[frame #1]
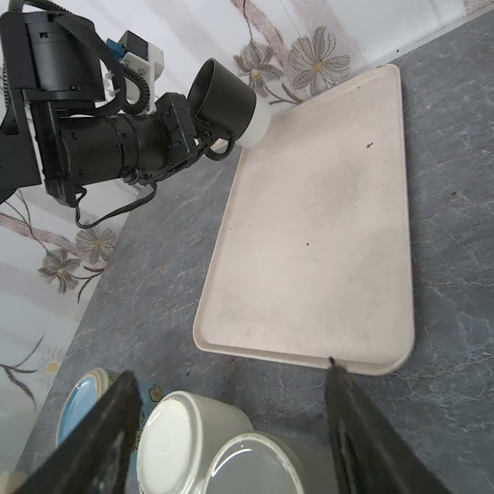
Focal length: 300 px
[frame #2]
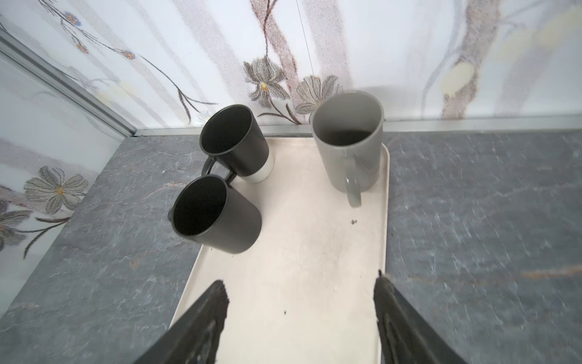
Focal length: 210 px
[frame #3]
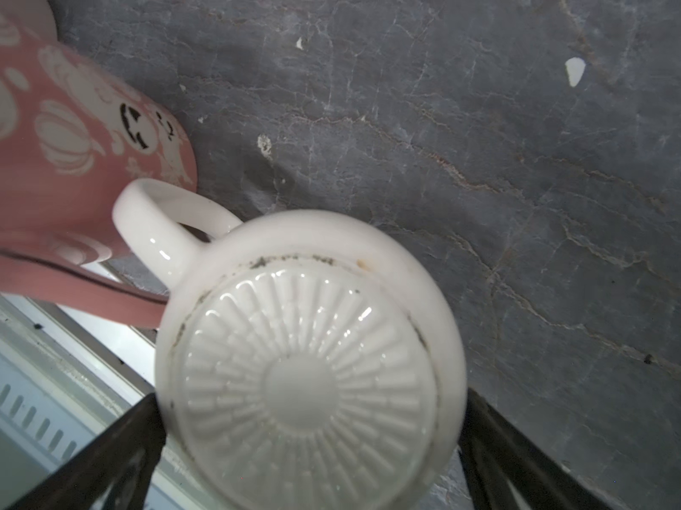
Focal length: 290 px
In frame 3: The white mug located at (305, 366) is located 27 millimetres from the end effector's fingertips.
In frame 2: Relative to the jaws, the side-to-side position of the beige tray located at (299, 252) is 4 millimetres right.
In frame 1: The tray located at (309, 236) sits 294 millimetres from the gripper's fingertips.
